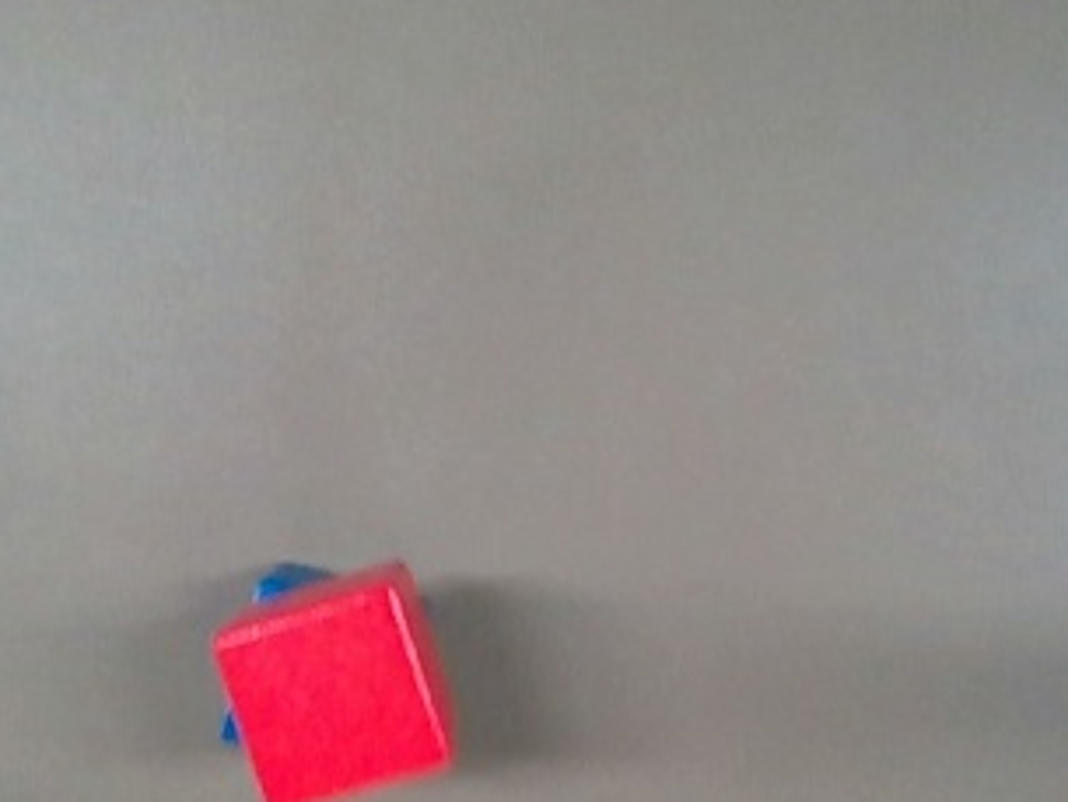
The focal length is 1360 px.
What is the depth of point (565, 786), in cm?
43.9
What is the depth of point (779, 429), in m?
0.422
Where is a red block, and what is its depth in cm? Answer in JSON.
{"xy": [330, 670], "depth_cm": 34.6}
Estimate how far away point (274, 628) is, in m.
0.345
